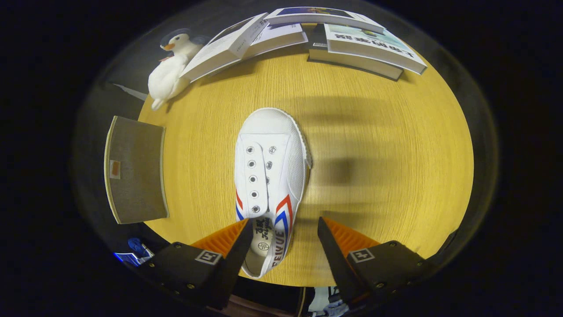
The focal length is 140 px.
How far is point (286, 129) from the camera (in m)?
0.151
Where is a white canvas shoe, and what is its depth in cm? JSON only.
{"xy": [272, 155], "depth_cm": 15.0}
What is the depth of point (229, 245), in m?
0.089
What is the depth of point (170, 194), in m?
0.262
